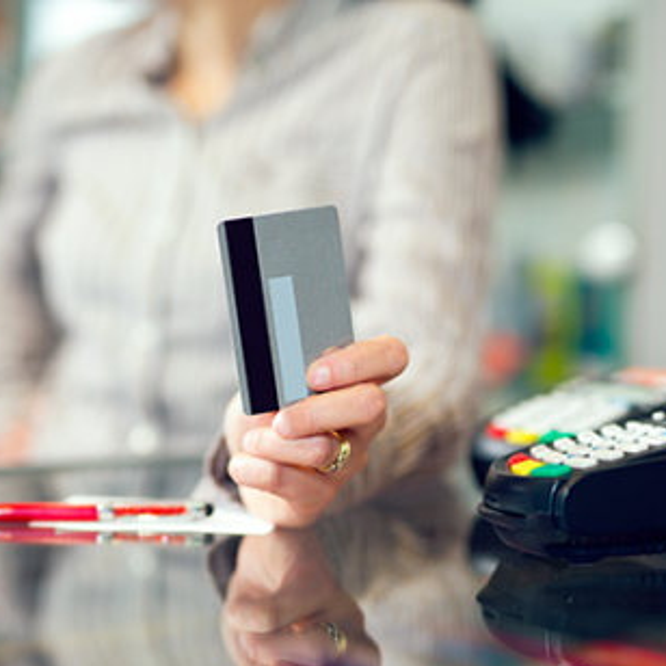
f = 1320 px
Q1. gripper aperture needed for the credit card at (284,301)? Tell me briefly.
A1. Something like 2 in.

Q2. Which is at a greater distance from the camera, the paper on counter at (165,524) or the credit card at (284,301)? Answer in a sentence.
A2. The paper on counter is more distant.

Q3. depth from camera for the pen at (81,511)
Tell me briefly.
A3. Depth: 25 in.

Q4. How long is the credit card at (284,301), as best you can tell? Answer in a sentence.
A4. That's around 3 in.

